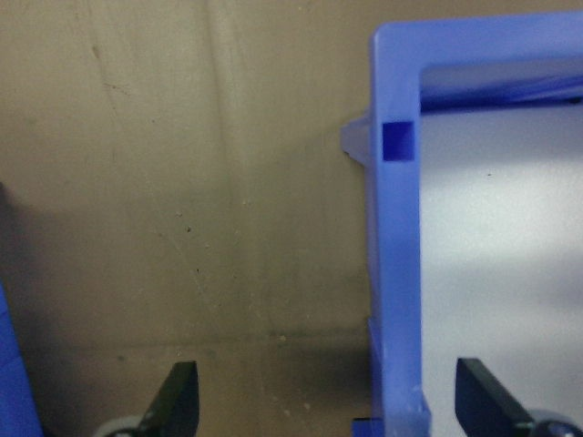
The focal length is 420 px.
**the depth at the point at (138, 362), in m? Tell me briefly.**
Approximately 0.277 meters.

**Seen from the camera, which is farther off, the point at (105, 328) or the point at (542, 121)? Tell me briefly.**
The point at (105, 328), by depth.

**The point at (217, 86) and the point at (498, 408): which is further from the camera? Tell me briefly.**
Probably the point at (217, 86).

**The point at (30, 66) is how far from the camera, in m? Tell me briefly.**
0.244 meters.

